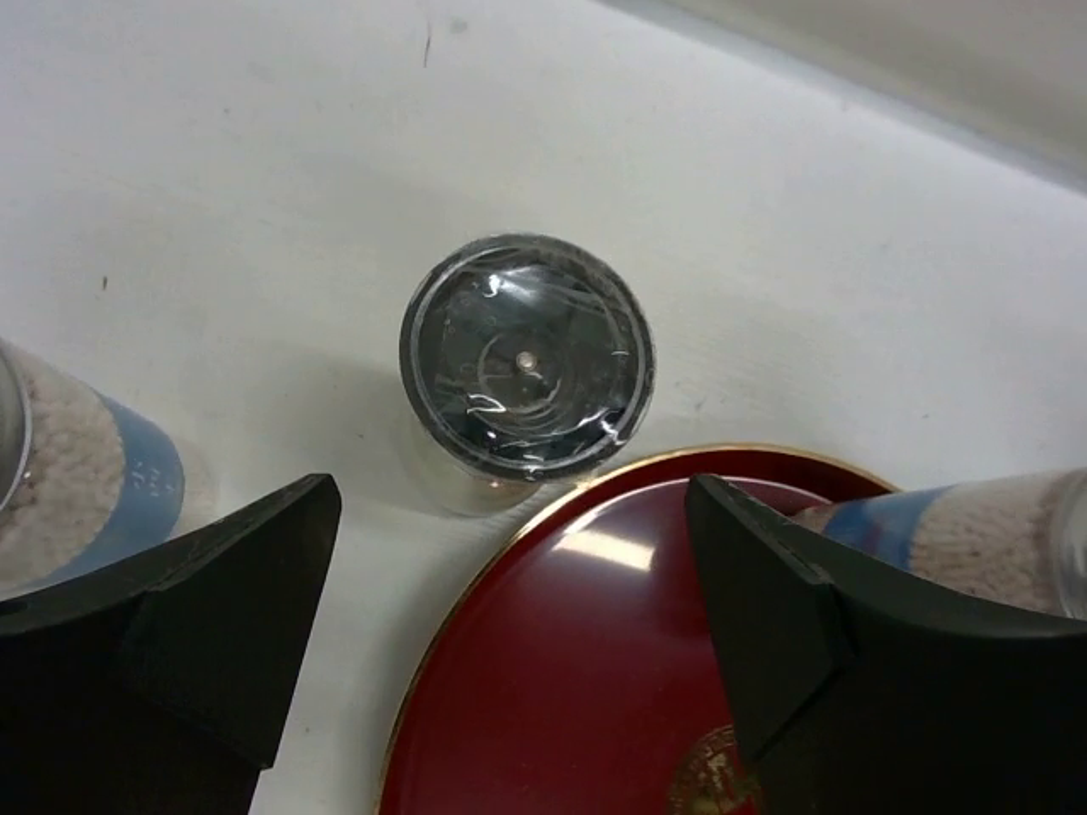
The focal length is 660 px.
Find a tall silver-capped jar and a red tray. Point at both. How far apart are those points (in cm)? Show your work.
Tall silver-capped jar: at (527, 343), depth ~ 15.8 cm
Red tray: at (564, 695), depth ~ 26.6 cm
Difference in the image plane ~ 13.0 cm
Depth difference = 26.6 - 15.8 = 10.8 cm
Straight-line distance = sqrt(difference in the image plane**2 + depth difference**2) = sqrt(13.0**2 + 10.8**2) = 16.9 cm
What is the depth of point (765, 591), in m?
0.10
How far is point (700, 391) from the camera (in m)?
0.31
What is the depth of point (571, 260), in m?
0.16
